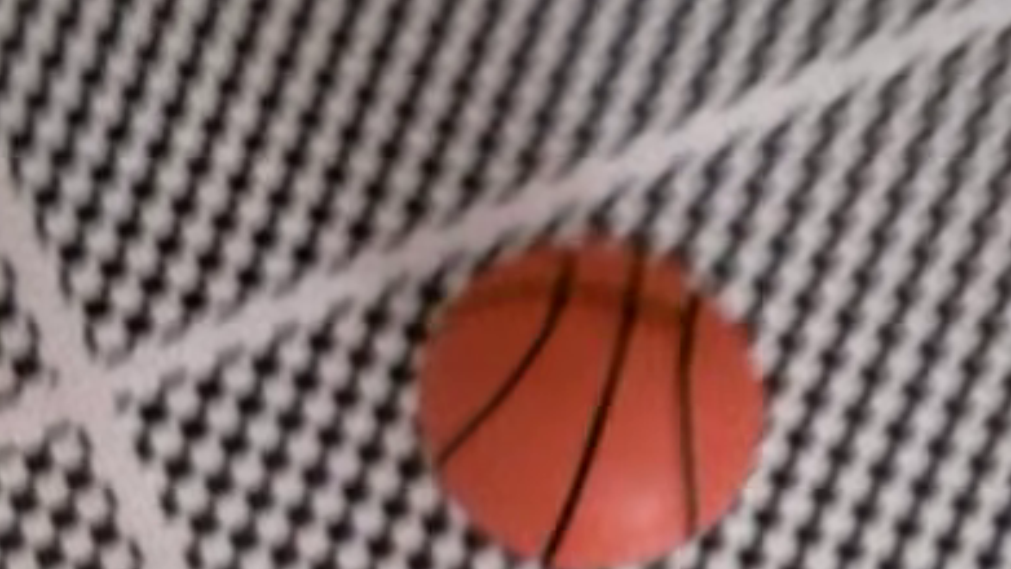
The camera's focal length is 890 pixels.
To grasp the basketball near x=590, y=386, the gripper must open about 54 mm.
